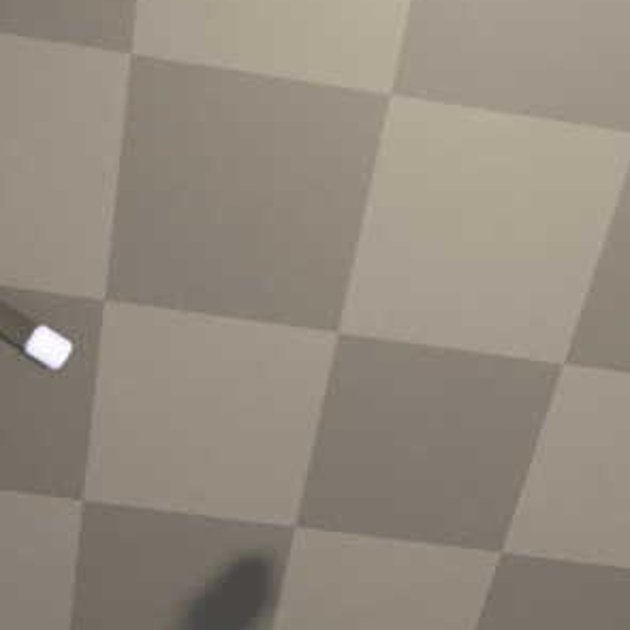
Query: Is the surface at <507, 180> less than 13cm out from the lens?
Result: No
Query: Is the surface at <494, 289> more in the foreground than the surface at <560, 594>?
Result: Yes
Query: In this picture, how far from the camera is the surface at <302, 394>? Give it in cm. Roughly is fine.
Result: Approx. 22cm
